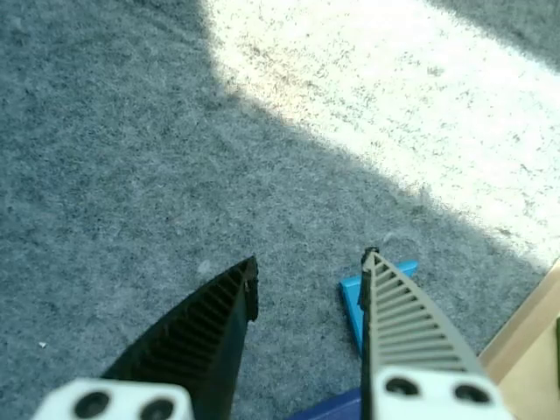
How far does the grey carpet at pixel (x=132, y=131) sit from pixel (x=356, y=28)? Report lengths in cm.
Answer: 10.7
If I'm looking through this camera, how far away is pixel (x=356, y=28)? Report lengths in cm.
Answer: 17.4
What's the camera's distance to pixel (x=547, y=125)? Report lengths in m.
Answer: 0.182
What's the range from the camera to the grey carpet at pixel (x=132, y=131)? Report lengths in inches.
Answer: 6.6
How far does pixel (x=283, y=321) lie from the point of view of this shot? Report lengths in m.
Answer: 0.174
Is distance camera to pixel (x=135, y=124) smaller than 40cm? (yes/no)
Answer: Yes
